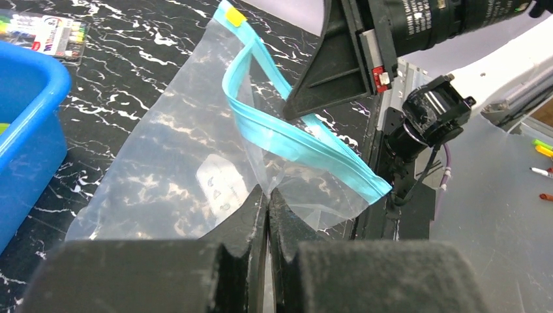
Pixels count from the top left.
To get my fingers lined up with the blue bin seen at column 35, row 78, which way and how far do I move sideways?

Left: 0.241 m

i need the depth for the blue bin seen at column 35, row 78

Approx. 0.286 m

